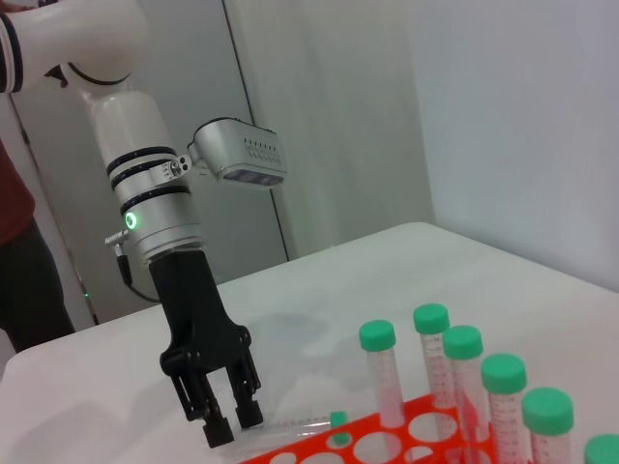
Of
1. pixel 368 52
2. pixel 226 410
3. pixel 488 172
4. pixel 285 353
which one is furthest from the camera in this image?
pixel 368 52

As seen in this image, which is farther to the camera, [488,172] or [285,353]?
[488,172]

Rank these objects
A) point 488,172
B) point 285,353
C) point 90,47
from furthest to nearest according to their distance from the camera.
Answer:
point 488,172 → point 285,353 → point 90,47

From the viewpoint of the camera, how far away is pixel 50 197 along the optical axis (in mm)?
2058

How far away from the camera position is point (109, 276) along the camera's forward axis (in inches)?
86.62

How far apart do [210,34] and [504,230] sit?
159.2cm

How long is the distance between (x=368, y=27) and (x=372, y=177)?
1.106 feet

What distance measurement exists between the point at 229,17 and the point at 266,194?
2.107 ft

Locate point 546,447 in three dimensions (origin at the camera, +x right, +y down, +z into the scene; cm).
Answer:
(10.2, 9.5, 26.2)

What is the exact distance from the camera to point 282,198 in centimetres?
211.4

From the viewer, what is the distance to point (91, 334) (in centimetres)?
75.2

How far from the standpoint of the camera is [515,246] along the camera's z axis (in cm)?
72.9

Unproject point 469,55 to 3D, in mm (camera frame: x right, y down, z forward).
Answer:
(182, -212, 699)

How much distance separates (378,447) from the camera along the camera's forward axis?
365 mm

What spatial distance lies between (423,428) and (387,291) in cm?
34.4

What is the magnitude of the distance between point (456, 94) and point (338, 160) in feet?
2.591

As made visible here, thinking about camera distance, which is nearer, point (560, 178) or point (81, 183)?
point (560, 178)

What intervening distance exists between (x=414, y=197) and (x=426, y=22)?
480 millimetres

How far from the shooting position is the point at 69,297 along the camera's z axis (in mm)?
2165

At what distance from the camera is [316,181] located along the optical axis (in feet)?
5.664

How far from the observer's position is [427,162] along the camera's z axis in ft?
2.828

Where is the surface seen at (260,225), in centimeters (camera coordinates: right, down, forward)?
(-21.8, -3.2, 228.5)

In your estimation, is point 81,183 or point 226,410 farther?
point 81,183
